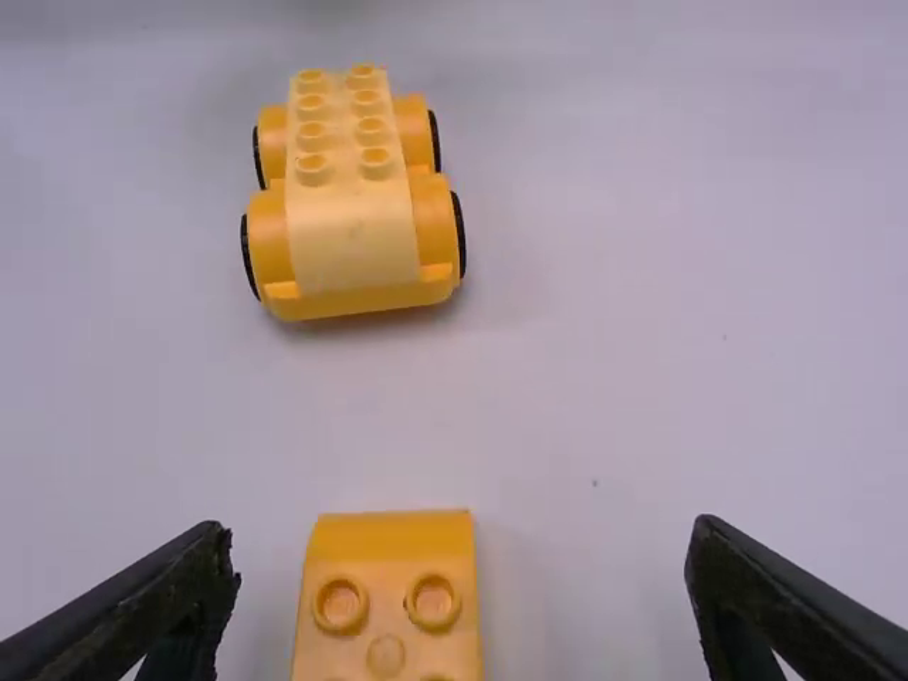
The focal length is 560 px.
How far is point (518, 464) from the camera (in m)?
0.136
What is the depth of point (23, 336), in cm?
16.2
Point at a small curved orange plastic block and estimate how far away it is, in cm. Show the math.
Position in the image: (392, 542)
Opposite edges: (300, 595), (477, 595)
Span in pixels = 477 - 300 = 177 px
Physical span ≈ 3.1 cm
Distance = focal length * physical span / span in pixels = 560 * 3.1 / 177 = 9.8 cm
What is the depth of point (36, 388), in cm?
15.0
